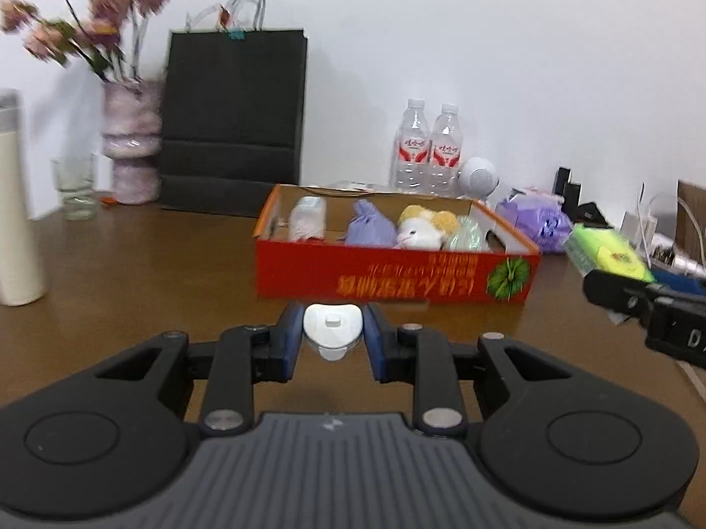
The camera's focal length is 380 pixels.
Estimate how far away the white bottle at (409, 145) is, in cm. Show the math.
Physical size ≈ 6.8 cm
Opposite edges: (394, 144), (430, 148)
Size in the image = √((430 - 394)² + (148 - 144)²) = 36 px
Distance = focal length · physical size / size in the image = 380 · 6.8 / 36 = 71.8 cm
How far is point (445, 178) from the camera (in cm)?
69.1
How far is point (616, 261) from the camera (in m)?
0.161
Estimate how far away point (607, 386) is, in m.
0.058
